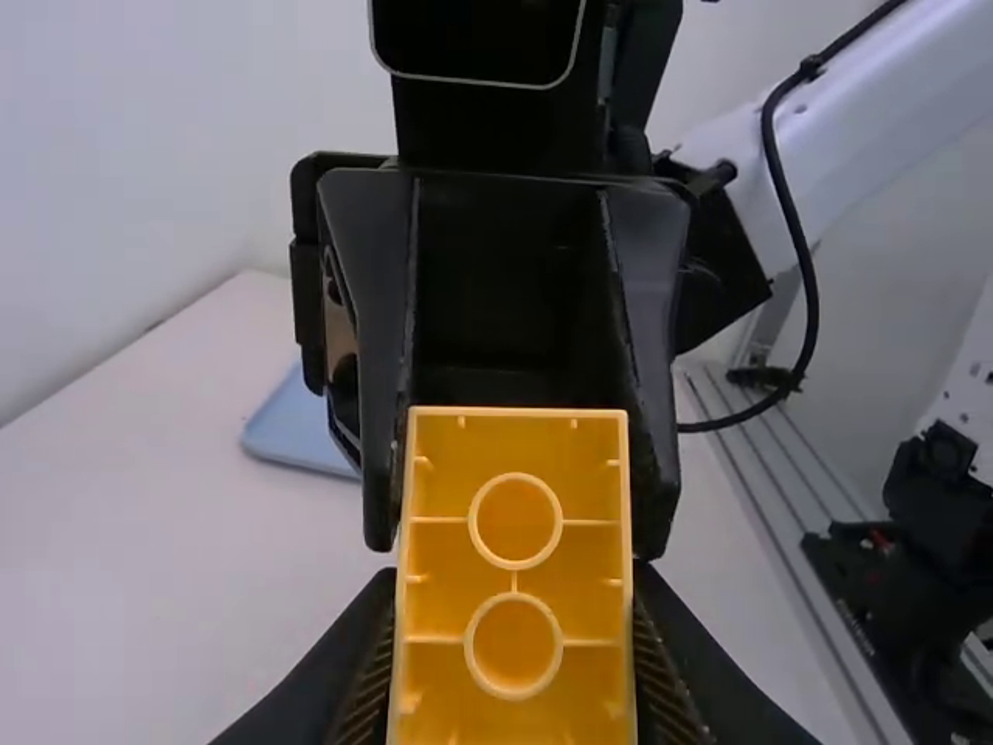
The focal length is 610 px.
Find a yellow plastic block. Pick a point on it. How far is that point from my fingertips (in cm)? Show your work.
Where the fingertips would meet: pixel (512, 598), depth ≈ 9.5 cm
Yellow plastic block: pixel (512, 647), depth ≈ 8.0 cm
Forward = object depth - fingertip depth = 8.0 - 9.5 = -1.5 cm
Right of the fingertips ≈ 0.0 cm
Down from the fingertips ≈ 0.1 cm
Distance = √(forward² + right² + down²) = √((-1.5)² + 0.0² + 0.1²) = 1.5 cm
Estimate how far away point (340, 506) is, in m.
0.496
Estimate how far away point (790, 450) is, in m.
0.739
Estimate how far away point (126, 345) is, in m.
0.670
